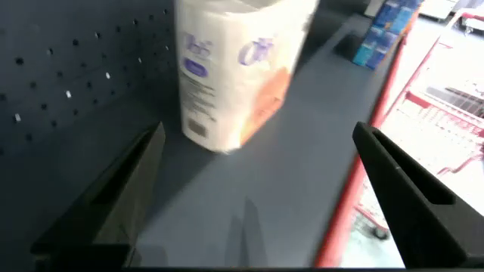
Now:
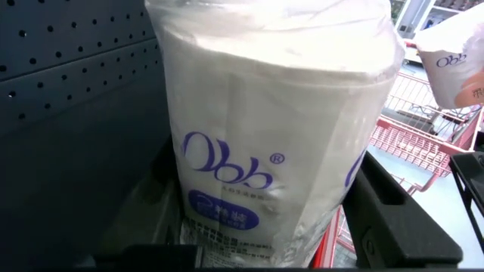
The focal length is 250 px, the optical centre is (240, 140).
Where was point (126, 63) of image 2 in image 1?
hidden
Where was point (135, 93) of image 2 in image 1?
hidden
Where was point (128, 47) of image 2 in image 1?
hidden
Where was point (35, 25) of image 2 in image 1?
[143, 15]
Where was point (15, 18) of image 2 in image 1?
[133, 12]
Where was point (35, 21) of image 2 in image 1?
[144, 12]
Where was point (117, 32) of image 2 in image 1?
hidden
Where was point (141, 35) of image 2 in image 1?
hidden
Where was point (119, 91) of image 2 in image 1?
hidden
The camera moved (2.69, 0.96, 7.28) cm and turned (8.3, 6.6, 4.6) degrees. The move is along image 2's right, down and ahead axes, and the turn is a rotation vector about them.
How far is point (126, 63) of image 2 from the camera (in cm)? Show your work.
In image 1: hidden, so can't triangulate
Depth by eye ≈ 34.5 cm
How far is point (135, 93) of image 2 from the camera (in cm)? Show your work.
In image 1: hidden, so can't triangulate
Depth by eye ≈ 34.9 cm
